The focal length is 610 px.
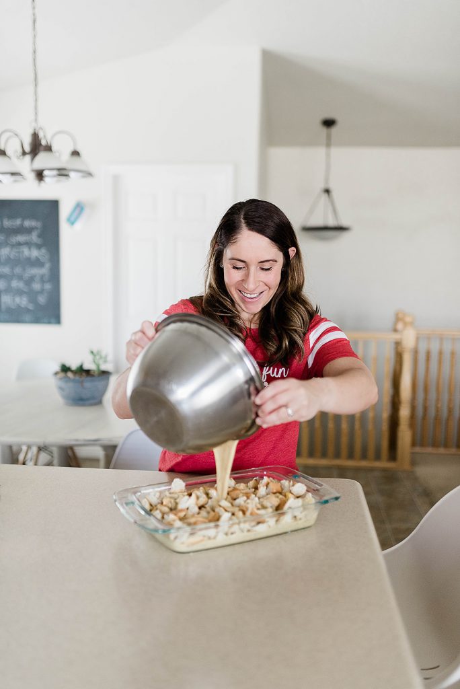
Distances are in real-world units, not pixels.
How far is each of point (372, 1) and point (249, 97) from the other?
0.85 m

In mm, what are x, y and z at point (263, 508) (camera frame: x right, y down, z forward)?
(55, 270, 998)

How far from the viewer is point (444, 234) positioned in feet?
17.1

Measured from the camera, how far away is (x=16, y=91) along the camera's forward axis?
394 centimetres

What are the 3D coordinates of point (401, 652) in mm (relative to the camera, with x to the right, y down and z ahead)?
(200, 358, 705)

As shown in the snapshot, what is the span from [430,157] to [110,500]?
4.86m

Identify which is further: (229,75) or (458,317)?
(458,317)

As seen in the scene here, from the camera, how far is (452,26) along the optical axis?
3463 mm

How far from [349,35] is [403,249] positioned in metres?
2.14

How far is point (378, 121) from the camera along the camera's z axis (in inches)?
184

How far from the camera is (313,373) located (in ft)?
4.76

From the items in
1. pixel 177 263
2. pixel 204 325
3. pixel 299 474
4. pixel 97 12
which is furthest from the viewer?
pixel 177 263

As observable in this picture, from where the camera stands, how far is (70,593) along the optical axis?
83 cm

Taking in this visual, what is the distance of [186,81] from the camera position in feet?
12.2

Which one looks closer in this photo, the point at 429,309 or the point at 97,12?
the point at 97,12

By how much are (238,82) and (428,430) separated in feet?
10.8

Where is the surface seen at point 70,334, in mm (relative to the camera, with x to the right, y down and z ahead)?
(-1077, -66, 4102)

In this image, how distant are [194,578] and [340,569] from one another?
8.5 inches

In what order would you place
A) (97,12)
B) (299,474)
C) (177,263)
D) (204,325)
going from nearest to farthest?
1. (204,325)
2. (299,474)
3. (97,12)
4. (177,263)

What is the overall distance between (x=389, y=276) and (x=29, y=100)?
3190 mm

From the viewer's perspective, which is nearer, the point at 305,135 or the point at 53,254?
the point at 53,254

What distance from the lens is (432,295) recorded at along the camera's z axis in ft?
17.3

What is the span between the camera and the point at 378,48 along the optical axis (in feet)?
12.0
